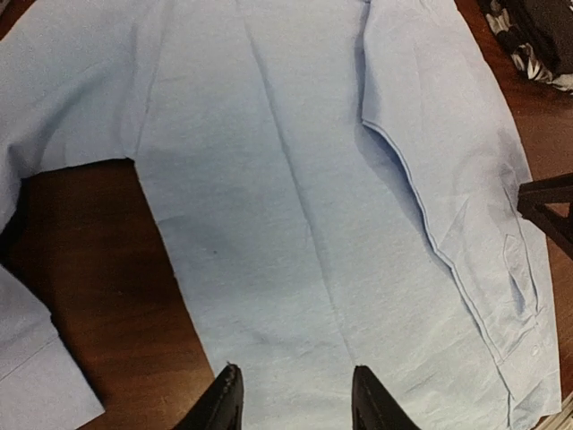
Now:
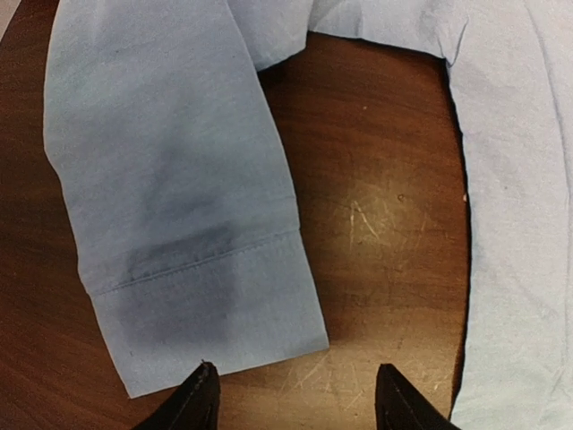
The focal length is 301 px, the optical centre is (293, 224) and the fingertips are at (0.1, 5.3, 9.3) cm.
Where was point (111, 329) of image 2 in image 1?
out of view
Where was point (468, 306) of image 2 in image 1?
[208, 363]
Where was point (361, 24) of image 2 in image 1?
[66, 152]
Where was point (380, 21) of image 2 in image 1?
[79, 143]
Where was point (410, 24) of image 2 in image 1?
[101, 136]
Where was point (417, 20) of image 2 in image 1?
[106, 128]
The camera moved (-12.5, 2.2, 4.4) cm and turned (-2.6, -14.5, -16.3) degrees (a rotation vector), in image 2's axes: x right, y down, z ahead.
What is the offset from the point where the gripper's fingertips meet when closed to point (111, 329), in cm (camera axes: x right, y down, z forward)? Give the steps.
Same point in image 1: out of view, so can't triangulate
Estimated depth ≈ 12.5 cm
Right of the camera ≈ -9.1 cm
Down from the camera ≈ 5.2 cm
Offset = (right, down, depth) − fingertips = (-9.1, 5.2, 12.5) − (0.1, 5.3, 9.3) = (-9.2, -0.1, 3.2) cm
Would closing now pinch that exact spot? no
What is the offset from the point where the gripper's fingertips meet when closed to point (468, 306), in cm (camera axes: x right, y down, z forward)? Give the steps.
Same point in image 1: (208, 363)
Lens distortion: too large to triangulate
Estimated depth ≈ 14.1 cm
Right of the camera ≈ 9.5 cm
Down from the camera ≈ 4.5 cm
Offset = (right, down, depth) − fingertips = (9.5, 4.5, 14.1) − (0.1, 5.3, 9.3) = (9.4, -0.8, 4.8) cm
Would closing now pinch that exact spot? no
